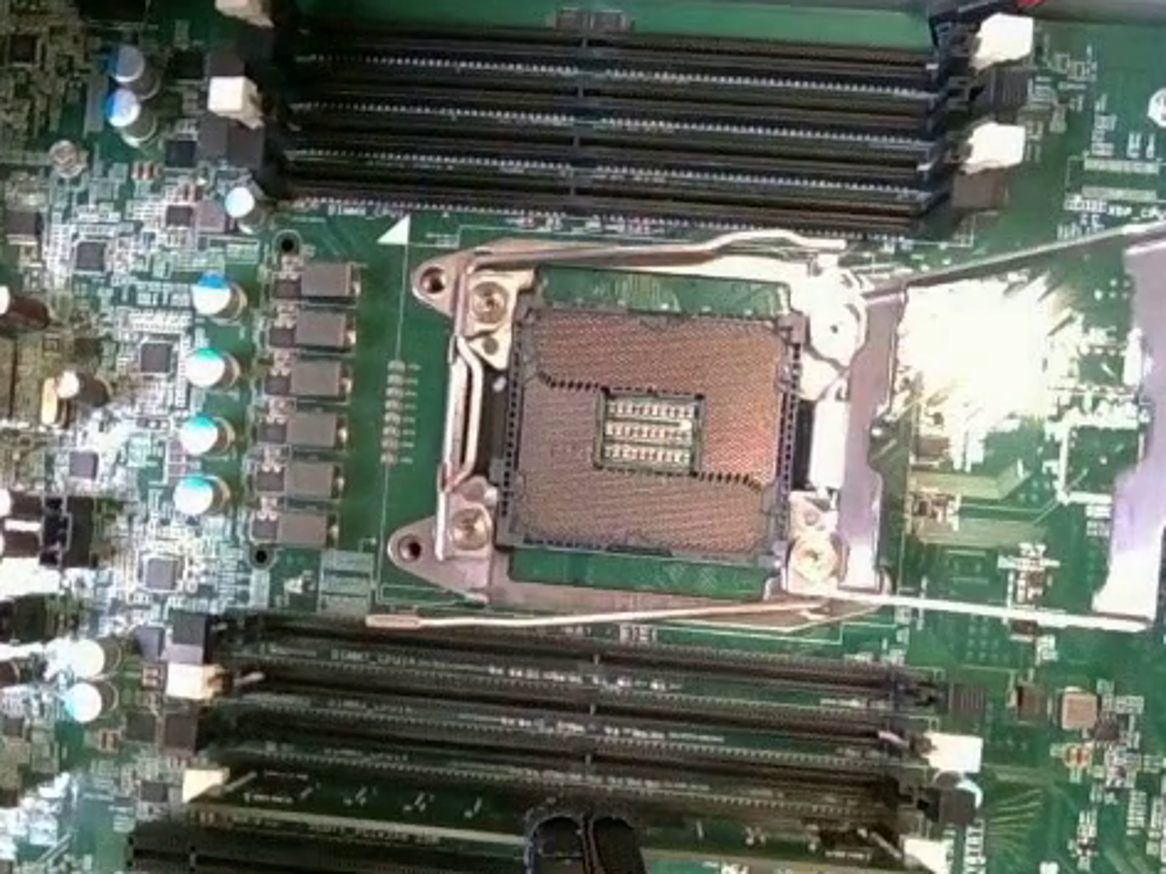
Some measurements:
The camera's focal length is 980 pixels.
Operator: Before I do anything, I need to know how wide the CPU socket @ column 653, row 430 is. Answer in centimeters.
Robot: Around 6.0 centimeters across.
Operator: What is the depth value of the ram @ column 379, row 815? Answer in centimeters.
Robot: The depth is 18.5 centimeters.
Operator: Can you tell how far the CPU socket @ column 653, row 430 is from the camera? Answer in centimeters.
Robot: About 20.0 centimeters from the camera.
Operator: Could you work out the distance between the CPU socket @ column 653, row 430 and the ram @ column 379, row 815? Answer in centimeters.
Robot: About 9.4 centimeters.
